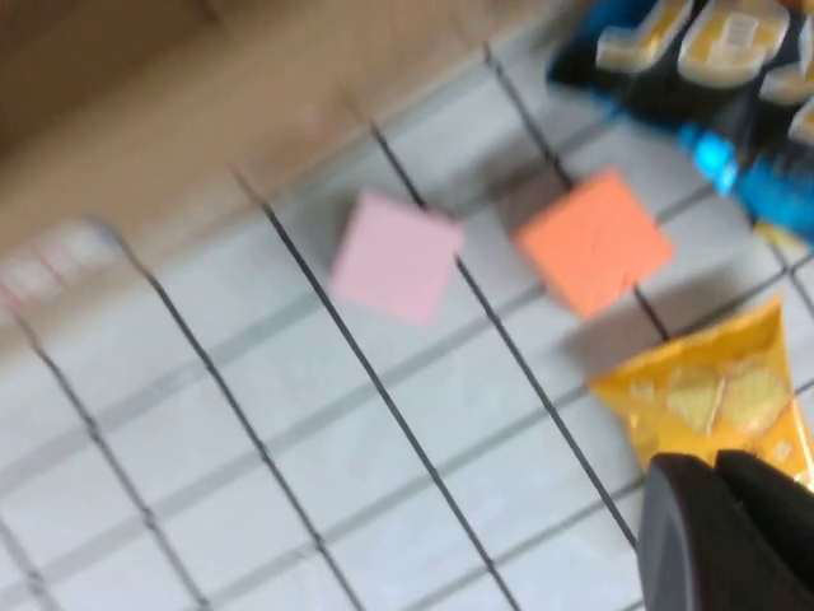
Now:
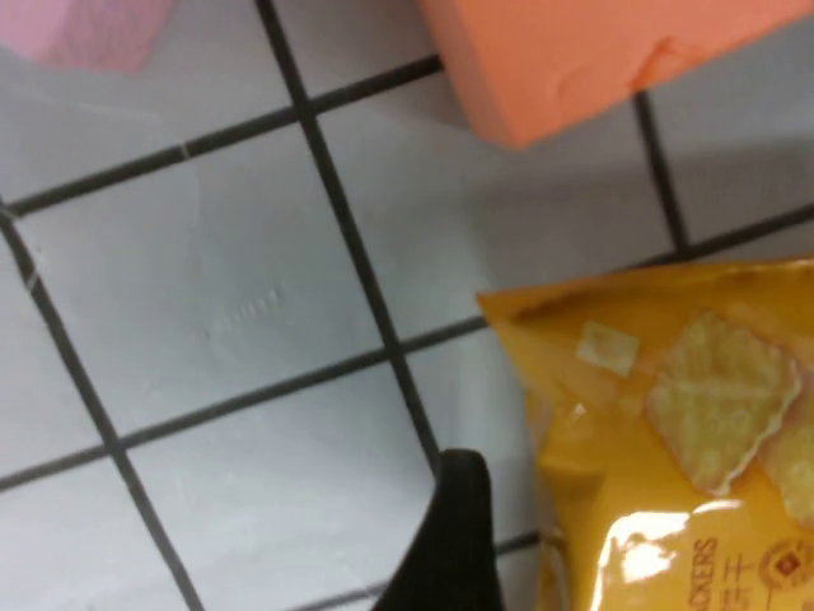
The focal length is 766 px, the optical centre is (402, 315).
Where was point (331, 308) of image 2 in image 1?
[512, 400]
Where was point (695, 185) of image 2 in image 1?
[665, 310]
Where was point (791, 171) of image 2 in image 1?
[709, 294]
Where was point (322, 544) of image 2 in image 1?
[531, 518]
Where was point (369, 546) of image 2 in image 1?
[554, 516]
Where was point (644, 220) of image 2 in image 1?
[646, 331]
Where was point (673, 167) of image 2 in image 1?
[653, 305]
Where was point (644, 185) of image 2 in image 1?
[642, 315]
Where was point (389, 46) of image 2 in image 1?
[515, 282]
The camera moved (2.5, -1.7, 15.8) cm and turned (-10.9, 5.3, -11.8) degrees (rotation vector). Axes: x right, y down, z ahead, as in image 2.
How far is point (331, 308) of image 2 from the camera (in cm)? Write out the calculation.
In image 1: (512, 400)
Lens distortion: small
Corrected for the turn = (512, 400) rotated by (10.9, -5.3, 11.8) degrees = (436, 268)
Disparity in x = 436 - 331 = 105 px
Pixels from centre = 436 - 402 = 34 px
Depth = (focal length · move right - pixels from centre · move ahead) / disparity = (766 · 2.5 - 34 · 15.8) / 105 = (1915 - 537.2) / 105 = 1377.8 / 105 = 13.1 cm
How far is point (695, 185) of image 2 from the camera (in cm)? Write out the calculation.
In image 1: (665, 310)
Lens distortion: small
Corrected for the turn = (665, 310) rotated by (10.9, -5.3, 11.8) degrees = (602, 212)
Disparity in x = 602 - 695 = -93 px
Pixels from centre = 602 - 402 = 200 px
Depth = (focal length · move right - pixels from centre · move ahead) / disparity = (766 · 2.5 - 200 · 15.8) / (-93) = (1915 - 3160) / (-93) = -1245 / (-93) = 13.4 cm
